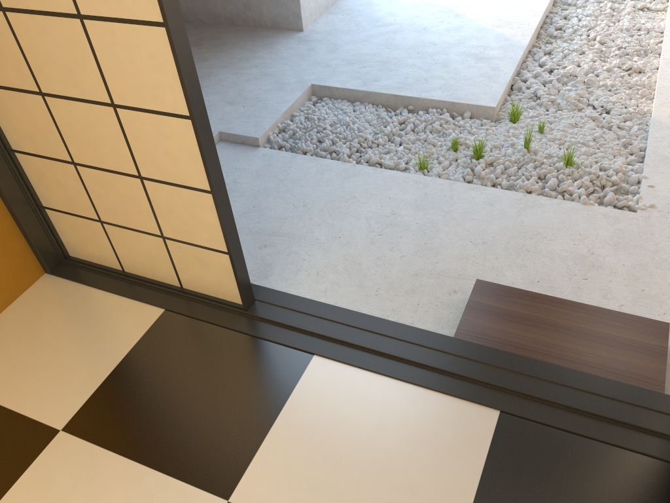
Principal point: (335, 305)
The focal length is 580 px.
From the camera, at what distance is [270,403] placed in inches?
76.5

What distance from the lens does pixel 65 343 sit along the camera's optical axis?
2.21 metres

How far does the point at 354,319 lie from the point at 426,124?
1747mm

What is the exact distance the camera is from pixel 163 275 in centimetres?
233

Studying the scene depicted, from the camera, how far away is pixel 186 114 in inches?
66.1

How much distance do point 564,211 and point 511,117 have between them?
92 cm

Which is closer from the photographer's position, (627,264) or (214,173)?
(214,173)

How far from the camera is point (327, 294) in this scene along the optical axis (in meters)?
2.47

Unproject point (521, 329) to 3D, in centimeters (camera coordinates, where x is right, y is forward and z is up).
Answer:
(69, 212, -8)

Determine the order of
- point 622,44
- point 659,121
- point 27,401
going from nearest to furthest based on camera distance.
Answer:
point 27,401 → point 659,121 → point 622,44

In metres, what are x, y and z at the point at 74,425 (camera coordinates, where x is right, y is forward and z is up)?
(-0.88, 1.94, -0.40)

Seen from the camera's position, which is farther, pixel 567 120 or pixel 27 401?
pixel 567 120

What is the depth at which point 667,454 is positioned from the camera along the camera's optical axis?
66.7 inches

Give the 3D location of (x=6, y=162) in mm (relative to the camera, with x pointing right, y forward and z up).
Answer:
(-1239, 2181, 543)

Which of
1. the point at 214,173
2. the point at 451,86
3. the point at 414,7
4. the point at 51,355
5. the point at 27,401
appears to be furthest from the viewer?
the point at 414,7

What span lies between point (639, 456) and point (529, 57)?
3.13m

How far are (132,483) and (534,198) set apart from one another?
2186 mm

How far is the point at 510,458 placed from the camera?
173cm

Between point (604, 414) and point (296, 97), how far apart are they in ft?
8.85

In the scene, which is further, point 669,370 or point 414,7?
point 414,7

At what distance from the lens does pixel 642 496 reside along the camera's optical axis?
1.62 m

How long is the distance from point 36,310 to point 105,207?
1.83 ft

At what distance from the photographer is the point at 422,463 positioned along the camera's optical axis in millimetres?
1745
